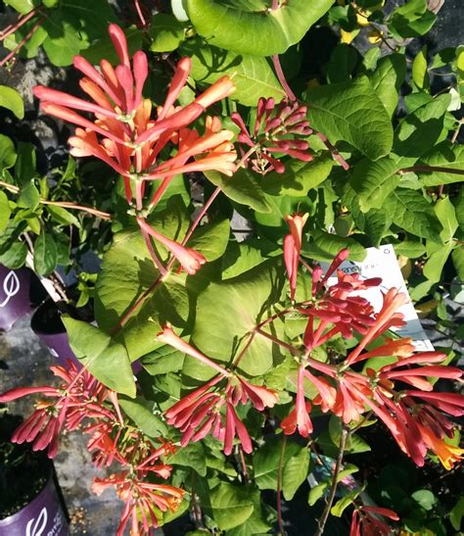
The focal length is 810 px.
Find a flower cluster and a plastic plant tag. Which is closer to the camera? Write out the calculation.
Flower cluster: pixel (143, 132), depth ≈ 38.5 cm
Plastic plant tag: pixel (389, 280), depth ≈ 56.6 cm
Comparison: 38.5 < 56.6
Closer: flower cluster
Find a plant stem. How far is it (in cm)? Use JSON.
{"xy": [334, 483], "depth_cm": 50.5}
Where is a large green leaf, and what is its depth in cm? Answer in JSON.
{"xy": [236, 321], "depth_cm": 46.2}
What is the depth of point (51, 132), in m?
0.732
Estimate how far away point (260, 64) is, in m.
0.491
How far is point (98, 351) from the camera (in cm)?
42.3
